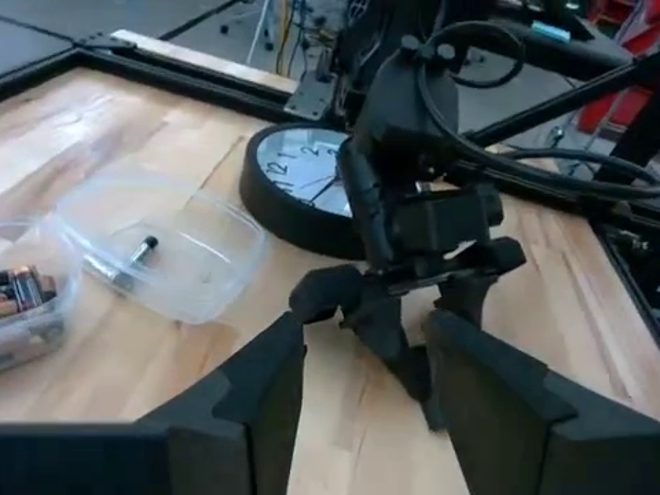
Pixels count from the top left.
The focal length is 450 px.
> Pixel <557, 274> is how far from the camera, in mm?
480 mm
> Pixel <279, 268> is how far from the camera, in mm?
378 mm
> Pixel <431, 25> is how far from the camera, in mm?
354 mm
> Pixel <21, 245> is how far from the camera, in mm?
326 mm
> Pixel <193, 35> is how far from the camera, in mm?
2957 mm
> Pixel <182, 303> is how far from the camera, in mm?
322 mm
